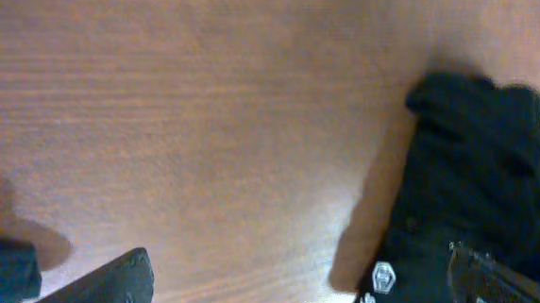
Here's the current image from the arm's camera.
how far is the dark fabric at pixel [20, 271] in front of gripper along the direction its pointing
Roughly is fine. Roughly 8 centimeters.
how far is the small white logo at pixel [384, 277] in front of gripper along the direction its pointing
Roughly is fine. Roughly 12 centimeters.
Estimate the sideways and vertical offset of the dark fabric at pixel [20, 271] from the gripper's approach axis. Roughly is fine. Left: 19 centimeters, down: 9 centimeters.
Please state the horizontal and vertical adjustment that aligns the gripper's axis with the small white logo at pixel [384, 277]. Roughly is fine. Right: 7 centimeters, down: 14 centimeters.
